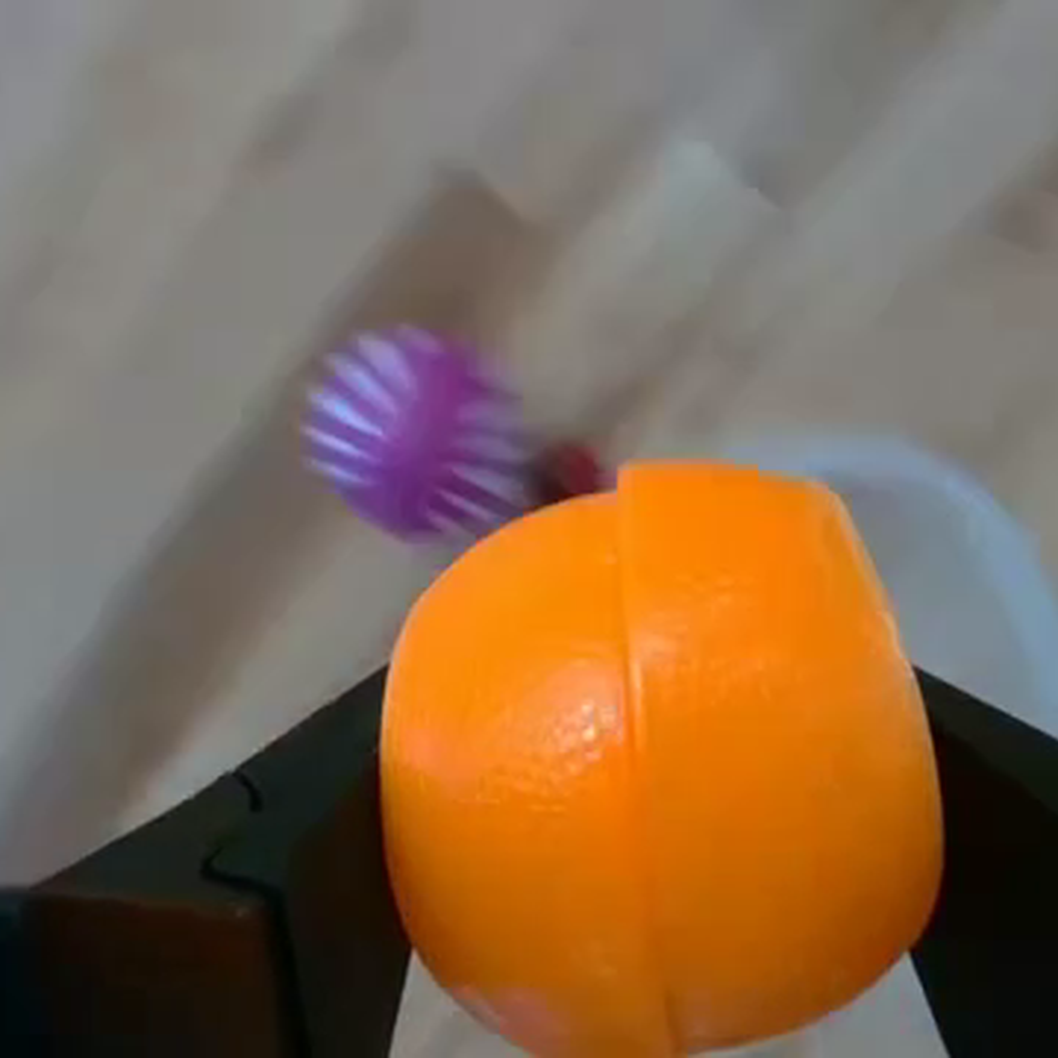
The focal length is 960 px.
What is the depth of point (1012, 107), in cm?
26.9
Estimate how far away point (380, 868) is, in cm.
7.8
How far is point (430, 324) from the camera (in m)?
0.27
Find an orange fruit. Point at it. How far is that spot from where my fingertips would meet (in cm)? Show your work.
Where the fingertips would meet: at (666, 704), depth ≈ 11.0 cm
Orange fruit: at (665, 809), depth ≈ 6.9 cm
Ahead = object depth - fingertip depth = 6.9 - 11.0 = -4.1 cm
Right of the fingertips ≈ -0.4 cm
Down from the fingertips ≈ 0.1 cm
Straight-line distance = sqrt(ahead^2 + right^2 + down^2) = sqrt((-4.1)^2 + (-0.4)^2 + 0.1^2) = 4.1 cm
